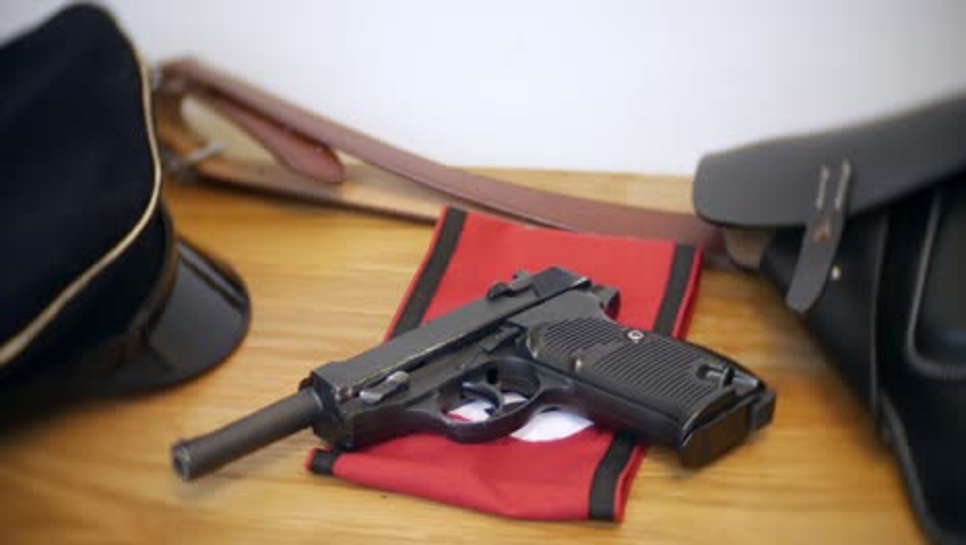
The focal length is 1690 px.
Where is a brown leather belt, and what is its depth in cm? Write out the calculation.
Pixel: (428, 176)
Endpoints: (155, 106), (717, 250)
Apparent span = √((717 - 155)² + (250 - 106)²) = 580 px
Real span ≈ 26.8 cm
Depth = focal length × real span / apparent span = 1690 × 26.8 / 580 = 78.1 cm
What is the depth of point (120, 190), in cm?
64.3
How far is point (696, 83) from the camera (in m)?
0.76
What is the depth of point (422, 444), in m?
0.62
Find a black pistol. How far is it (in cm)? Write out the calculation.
Pixel: (523, 362)
Endpoints: (172, 449), (758, 378)
Apparent span = √((758 - 172)² + (449 - 378)²) = 590 px
Real span ≈ 21.5 cm
Depth = focal length × real span / apparent span = 1690 × 21.5 / 590 = 61.6 cm
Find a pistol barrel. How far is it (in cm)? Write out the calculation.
Pixel: (246, 434)
Endpoints: (174, 467), (320, 401)
Apparent span = √((320 - 174)² + (467 - 401)²) = 160 px
Real span ≈ 5.6 cm
Depth = focal length × real span / apparent span = 1690 × 5.6 / 160 = 59.1 cm
